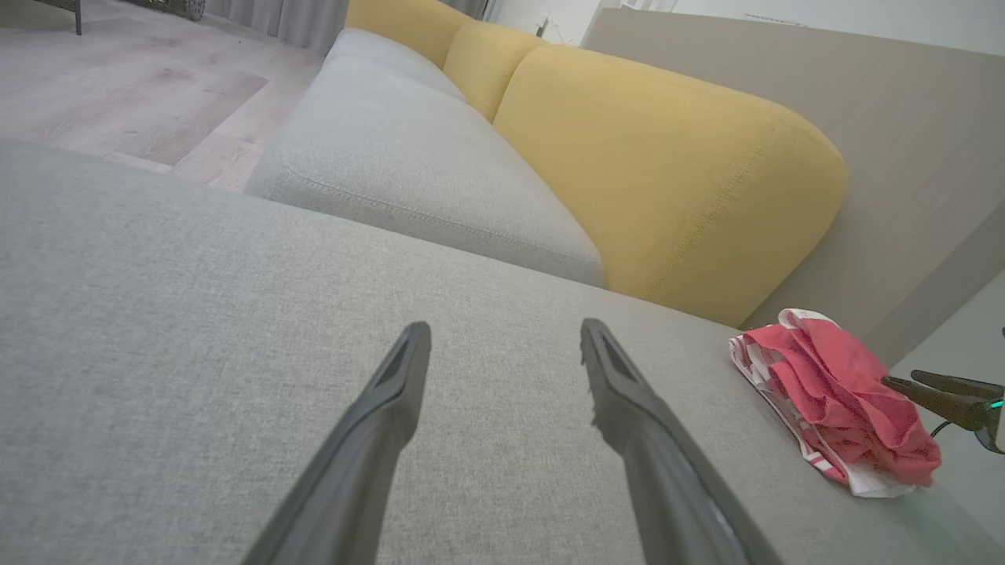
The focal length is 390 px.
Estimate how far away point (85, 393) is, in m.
0.137
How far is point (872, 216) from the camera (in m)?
0.646
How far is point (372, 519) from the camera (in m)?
0.064
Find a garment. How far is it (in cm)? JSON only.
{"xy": [841, 392], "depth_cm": 31.1}
